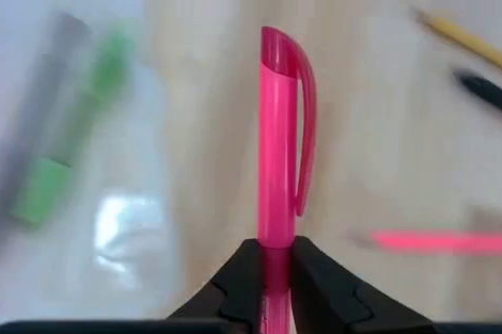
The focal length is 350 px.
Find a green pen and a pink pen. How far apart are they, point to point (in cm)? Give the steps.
Green pen: pixel (48, 177), depth ~ 18.9 cm
Pink pen: pixel (285, 67), depth ~ 9.1 cm
Offset across the image ~ 12.2 cm
Depth offset = 18.9 - 9.1 = 9.8 cm
Total distance = sqrt(offset across the image**2 + depth offset**2) = sqrt(12.2**2 + 9.8**2) = 15.6 cm
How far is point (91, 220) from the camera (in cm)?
19.5
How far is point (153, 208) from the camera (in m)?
0.20
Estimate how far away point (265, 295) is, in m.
0.10
